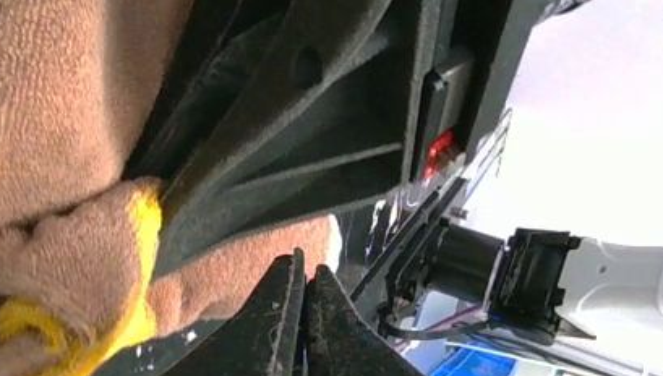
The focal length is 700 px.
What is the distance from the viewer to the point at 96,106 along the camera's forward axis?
0.496 ft

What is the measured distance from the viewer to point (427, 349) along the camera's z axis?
2.471ft

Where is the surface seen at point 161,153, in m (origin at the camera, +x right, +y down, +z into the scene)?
(-0.042, -0.009, 0.174)

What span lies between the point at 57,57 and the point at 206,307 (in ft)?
0.335

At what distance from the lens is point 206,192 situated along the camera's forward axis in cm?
16.7

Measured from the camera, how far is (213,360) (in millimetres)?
89

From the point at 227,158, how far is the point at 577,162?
753 mm

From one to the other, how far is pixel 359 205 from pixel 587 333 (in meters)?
0.411

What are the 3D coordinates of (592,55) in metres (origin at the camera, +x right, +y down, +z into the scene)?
(0.287, -0.146, 0.779)

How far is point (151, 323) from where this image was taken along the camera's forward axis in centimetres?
20.0

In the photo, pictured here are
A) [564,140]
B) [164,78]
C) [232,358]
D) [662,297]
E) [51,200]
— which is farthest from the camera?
[564,140]

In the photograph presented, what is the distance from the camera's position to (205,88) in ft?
0.550

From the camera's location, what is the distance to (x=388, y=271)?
54.1cm

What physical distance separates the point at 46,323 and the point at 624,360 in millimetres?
763

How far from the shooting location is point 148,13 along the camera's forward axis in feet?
0.543

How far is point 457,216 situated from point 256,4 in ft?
1.820

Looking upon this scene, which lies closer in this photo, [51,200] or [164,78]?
[51,200]

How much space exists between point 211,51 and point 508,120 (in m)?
0.727

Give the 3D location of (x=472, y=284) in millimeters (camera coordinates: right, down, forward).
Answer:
(120, 82, 602)

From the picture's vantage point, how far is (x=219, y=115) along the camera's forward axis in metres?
0.173

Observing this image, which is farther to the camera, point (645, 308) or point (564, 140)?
point (564, 140)

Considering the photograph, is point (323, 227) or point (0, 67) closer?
point (0, 67)

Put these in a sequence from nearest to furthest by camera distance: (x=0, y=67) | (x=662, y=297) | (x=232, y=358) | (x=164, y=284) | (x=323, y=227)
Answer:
(x=232, y=358)
(x=0, y=67)
(x=164, y=284)
(x=323, y=227)
(x=662, y=297)
